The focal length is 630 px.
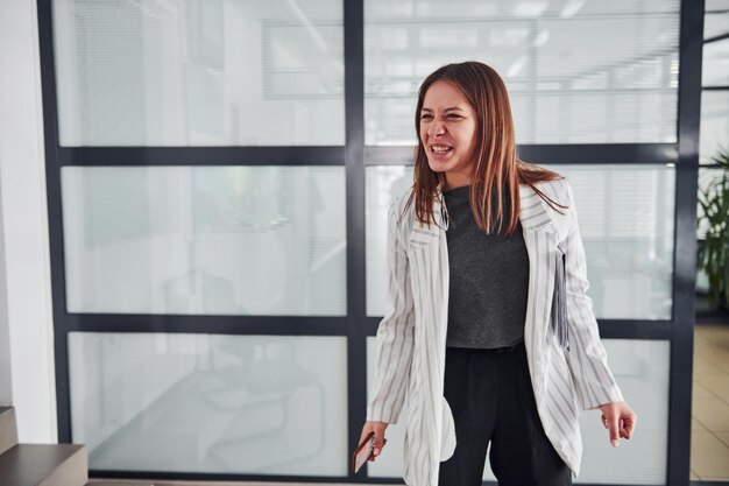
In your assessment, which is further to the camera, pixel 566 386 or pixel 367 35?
pixel 367 35

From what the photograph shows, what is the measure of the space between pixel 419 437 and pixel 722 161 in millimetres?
3631

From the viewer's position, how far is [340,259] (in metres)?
2.59

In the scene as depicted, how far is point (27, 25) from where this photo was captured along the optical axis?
100 inches

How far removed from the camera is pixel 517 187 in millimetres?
1461

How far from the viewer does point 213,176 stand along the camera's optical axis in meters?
2.61

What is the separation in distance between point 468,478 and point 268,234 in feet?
4.73

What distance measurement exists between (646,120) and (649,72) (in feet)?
0.60

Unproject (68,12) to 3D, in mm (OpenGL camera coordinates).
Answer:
(-1225, 953, -2592)

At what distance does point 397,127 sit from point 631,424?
1.47 m

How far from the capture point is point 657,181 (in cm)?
247

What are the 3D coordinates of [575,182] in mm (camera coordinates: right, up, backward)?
(843, 242, -2502)

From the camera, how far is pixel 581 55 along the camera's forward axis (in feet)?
8.06

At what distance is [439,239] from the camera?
1.44 meters

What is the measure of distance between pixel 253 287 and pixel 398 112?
939 mm

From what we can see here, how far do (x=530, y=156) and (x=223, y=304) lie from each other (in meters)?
1.40

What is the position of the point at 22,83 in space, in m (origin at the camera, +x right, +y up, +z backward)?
(-1.40, 0.65, -2.57)

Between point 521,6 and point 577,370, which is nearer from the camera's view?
point 577,370

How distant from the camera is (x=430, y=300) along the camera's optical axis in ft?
4.69

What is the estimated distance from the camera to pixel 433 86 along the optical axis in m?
1.46
